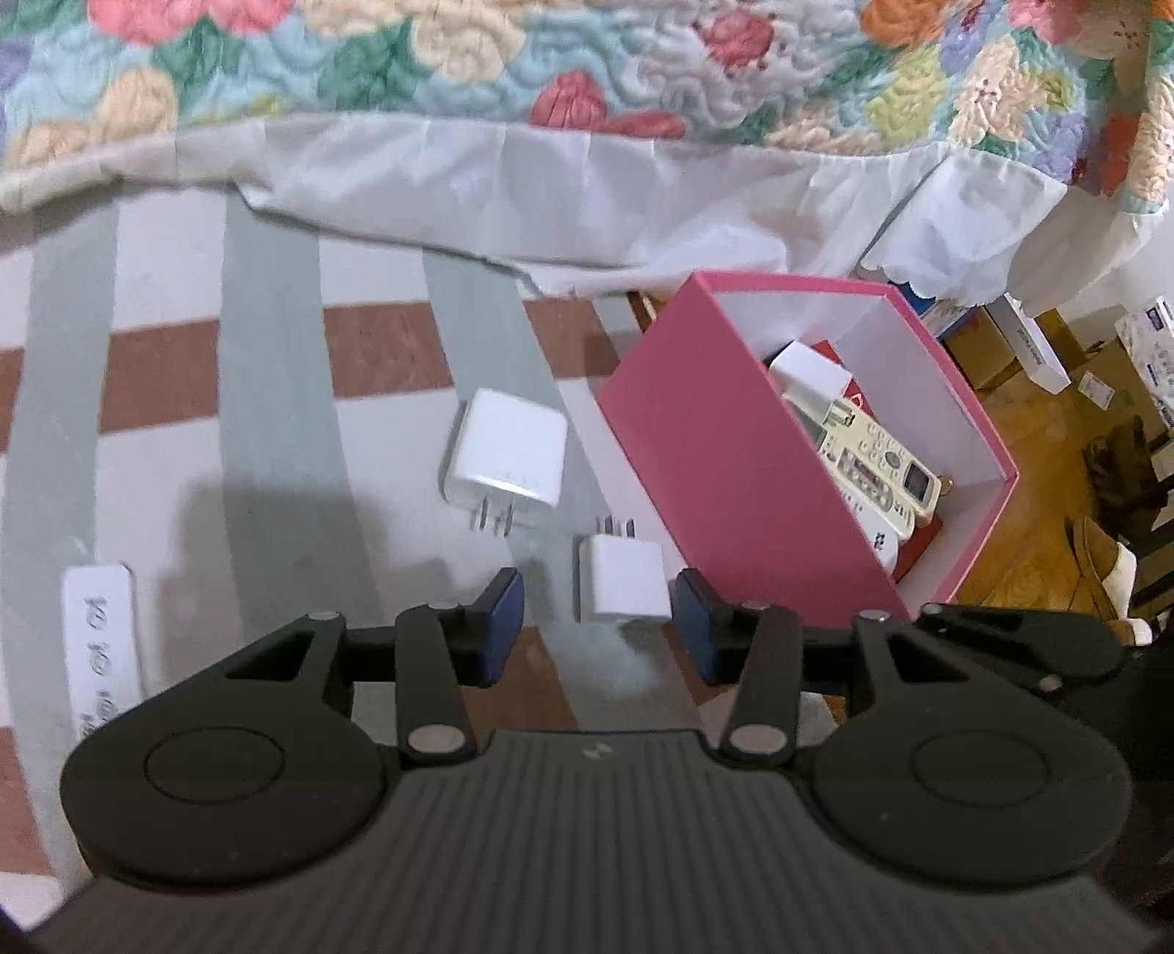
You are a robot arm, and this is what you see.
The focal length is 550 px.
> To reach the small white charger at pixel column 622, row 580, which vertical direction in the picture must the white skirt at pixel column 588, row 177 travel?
down
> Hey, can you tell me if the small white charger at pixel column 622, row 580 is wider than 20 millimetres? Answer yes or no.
yes
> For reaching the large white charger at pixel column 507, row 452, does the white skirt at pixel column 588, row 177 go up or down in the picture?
down
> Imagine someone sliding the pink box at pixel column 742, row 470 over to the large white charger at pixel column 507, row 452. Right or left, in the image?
left
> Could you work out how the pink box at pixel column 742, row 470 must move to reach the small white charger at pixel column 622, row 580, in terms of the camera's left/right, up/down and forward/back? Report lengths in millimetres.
left by 57 millimetres / down by 52 millimetres / forward by 1 millimetre
